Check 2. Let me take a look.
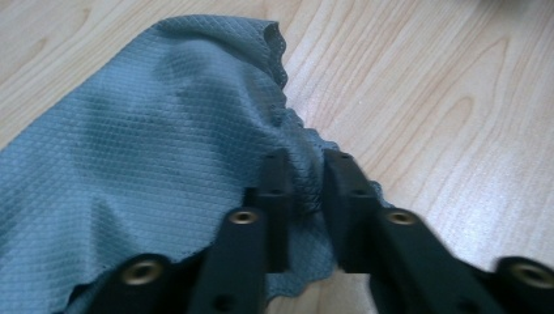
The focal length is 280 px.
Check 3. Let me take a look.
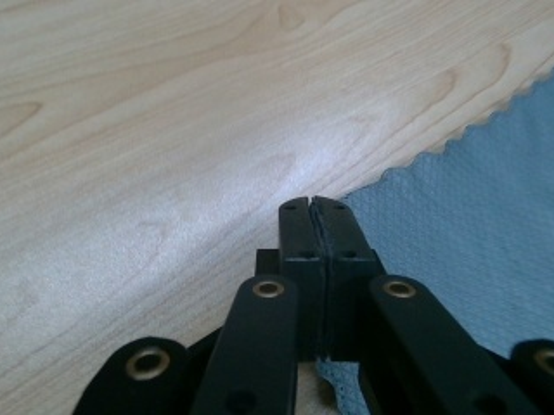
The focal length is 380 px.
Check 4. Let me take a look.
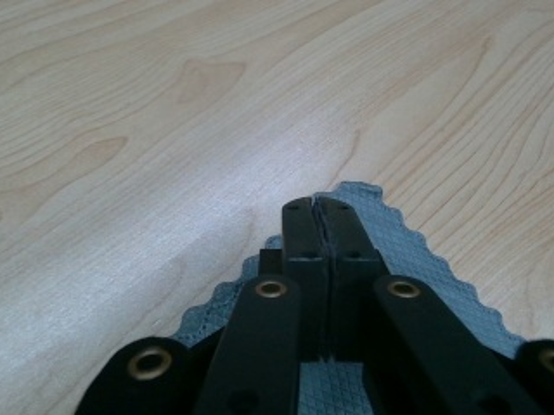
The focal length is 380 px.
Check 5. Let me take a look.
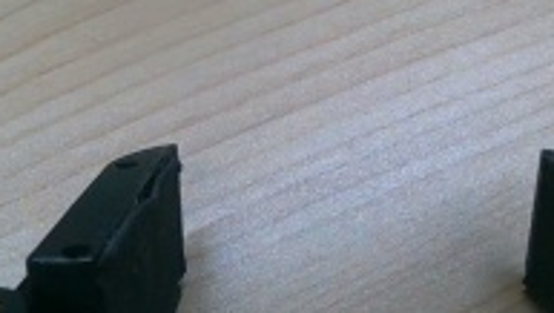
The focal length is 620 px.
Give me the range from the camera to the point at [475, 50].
Roughly 13.1 cm.
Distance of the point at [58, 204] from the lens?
Roughly 11.2 cm.
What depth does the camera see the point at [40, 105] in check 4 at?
Roughly 15.5 cm.
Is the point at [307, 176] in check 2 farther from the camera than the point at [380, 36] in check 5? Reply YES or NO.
NO.
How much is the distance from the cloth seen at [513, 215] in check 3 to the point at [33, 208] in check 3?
Roughly 16.4 cm.
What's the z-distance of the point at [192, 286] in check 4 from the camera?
Roughly 13.5 cm.
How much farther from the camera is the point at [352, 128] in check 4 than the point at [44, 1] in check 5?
3.6 cm.
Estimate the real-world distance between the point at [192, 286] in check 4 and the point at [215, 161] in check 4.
Roughly 5.3 cm.
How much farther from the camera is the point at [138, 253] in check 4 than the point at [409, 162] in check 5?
2.1 cm.
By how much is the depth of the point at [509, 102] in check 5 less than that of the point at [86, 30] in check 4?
5.1 cm.
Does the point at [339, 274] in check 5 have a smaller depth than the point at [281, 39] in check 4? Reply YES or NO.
YES.
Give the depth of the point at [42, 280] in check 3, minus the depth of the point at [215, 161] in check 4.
-4.7 cm.
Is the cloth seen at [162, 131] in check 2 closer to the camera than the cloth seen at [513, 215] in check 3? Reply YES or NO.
YES.
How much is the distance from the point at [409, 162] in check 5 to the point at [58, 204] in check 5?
Roughly 6.4 cm.
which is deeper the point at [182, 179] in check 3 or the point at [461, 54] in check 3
The point at [461, 54] in check 3.
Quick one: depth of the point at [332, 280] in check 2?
Roughly 9.6 cm.
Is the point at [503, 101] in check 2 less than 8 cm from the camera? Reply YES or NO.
NO.
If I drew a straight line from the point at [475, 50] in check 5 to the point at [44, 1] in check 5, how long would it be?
Roughly 9.5 cm.
